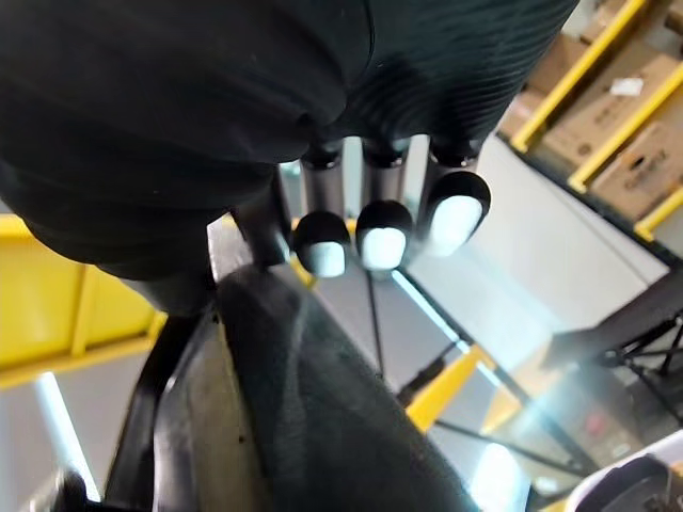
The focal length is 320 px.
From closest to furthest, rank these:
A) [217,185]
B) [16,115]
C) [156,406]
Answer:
[16,115] → [217,185] → [156,406]

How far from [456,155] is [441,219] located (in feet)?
0.07

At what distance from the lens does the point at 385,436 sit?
85mm

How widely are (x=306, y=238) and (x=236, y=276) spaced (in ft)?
0.09

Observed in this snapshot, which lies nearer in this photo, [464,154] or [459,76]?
[459,76]

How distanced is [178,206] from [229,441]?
0.05 m

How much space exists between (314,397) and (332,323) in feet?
0.08

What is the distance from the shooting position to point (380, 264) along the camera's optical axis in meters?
0.12

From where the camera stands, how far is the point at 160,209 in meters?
0.07

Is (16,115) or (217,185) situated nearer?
(16,115)

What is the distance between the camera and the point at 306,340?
85 millimetres

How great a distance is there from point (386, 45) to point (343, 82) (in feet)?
0.04

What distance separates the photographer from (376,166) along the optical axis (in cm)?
10.9

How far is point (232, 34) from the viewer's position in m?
0.04

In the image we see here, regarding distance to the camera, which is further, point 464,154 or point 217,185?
point 464,154

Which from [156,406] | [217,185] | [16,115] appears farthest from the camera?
[156,406]

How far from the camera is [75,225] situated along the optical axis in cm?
6.4

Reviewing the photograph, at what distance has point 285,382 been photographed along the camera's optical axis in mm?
75

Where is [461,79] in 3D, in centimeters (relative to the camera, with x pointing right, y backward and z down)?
(3.1, -7.6, -4.5)

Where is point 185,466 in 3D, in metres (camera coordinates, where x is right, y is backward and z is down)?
(-0.036, -0.078, 0.048)

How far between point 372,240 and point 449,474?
0.240ft

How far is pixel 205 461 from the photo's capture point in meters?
0.07

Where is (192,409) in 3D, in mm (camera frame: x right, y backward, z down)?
(-37, -84, 37)
